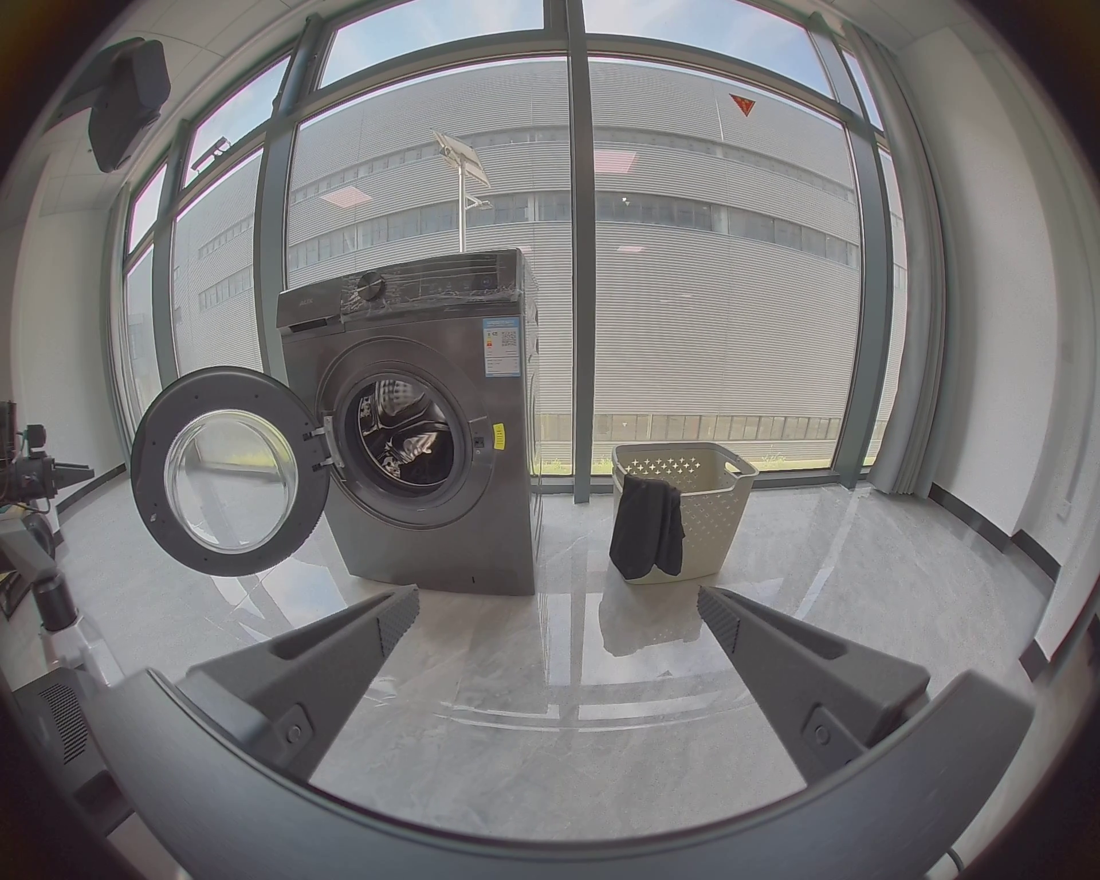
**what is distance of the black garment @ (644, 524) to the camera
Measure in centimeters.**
Roughly 66.4 centimeters.

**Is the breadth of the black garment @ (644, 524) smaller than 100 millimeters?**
No

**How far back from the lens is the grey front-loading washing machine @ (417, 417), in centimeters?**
I'd say 69.1 centimeters.

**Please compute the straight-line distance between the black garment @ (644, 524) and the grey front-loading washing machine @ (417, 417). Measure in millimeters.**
Roughly 601 millimeters.

